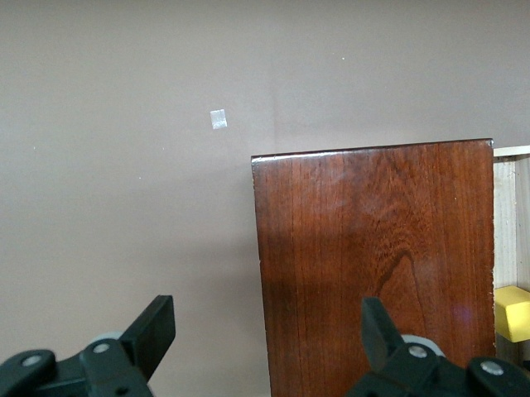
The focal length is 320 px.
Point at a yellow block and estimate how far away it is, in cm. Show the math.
Position in the image: (512, 299)
Edge pixels: (512, 286), (512, 341)
Span in the image = 341 - 286 = 55 px
Physical span ≈ 7.1 cm
Depth = focal length · physical span / span in the image = 320 · 7.1 / 55 = 41.3 cm
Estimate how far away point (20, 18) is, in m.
0.518
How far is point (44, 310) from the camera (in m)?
0.562
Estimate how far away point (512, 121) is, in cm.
53.8
